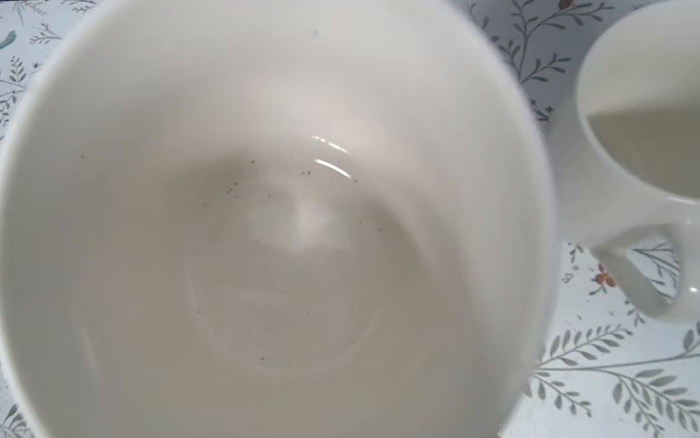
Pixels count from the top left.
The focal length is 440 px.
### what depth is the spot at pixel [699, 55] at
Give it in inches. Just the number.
8.6

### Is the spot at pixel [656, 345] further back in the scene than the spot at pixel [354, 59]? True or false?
true

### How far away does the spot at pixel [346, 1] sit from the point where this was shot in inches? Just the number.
3.0

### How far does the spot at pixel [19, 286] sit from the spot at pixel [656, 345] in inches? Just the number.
11.6

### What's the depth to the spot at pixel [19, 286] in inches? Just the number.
2.5

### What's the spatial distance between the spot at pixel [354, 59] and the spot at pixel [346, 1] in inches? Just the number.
0.4

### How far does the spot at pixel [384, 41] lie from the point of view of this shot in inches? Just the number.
3.2

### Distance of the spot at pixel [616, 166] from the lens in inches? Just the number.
7.4

